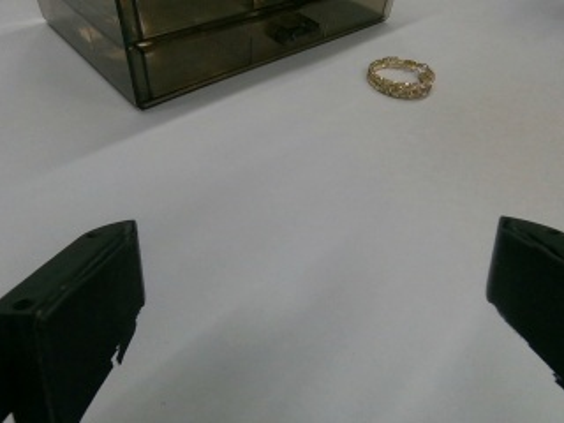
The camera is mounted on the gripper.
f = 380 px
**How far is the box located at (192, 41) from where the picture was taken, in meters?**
~0.209 meters

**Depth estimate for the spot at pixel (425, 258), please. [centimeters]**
~16.7 centimeters

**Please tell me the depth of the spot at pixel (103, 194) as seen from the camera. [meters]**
~0.172 meters

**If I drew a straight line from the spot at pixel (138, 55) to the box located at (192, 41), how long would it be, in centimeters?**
~3.3 centimeters

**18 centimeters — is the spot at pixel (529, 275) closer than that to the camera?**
yes

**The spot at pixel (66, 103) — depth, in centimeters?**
~21.2 centimeters

